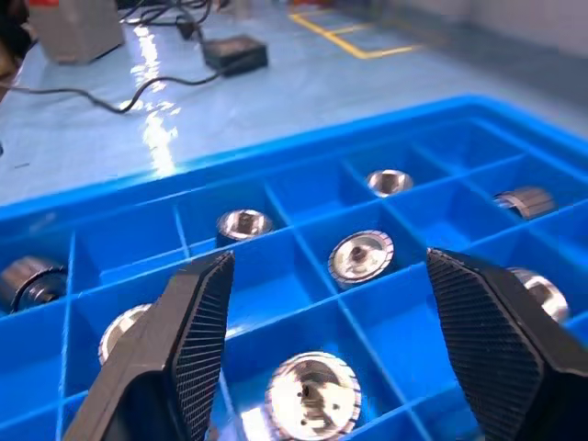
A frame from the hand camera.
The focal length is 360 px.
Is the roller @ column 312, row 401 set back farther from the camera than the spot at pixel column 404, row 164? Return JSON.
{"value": false}

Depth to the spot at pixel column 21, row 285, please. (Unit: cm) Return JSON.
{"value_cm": 17.6}

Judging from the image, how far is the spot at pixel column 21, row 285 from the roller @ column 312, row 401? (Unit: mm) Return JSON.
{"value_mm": 150}

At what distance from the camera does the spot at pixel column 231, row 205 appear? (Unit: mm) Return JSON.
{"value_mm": 220}

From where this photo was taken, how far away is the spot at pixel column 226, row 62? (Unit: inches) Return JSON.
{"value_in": 19.1}

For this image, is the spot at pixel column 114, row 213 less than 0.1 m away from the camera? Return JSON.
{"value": false}

